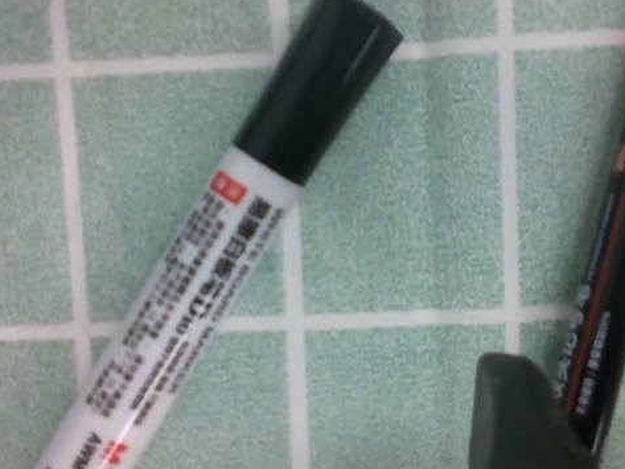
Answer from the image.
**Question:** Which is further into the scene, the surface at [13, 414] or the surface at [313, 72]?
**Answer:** the surface at [13, 414]

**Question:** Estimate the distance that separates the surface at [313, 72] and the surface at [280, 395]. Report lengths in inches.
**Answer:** 2.4 in

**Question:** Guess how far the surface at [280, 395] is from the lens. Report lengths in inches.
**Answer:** 5.9 in

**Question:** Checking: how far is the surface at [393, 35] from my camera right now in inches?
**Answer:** 5.3 in

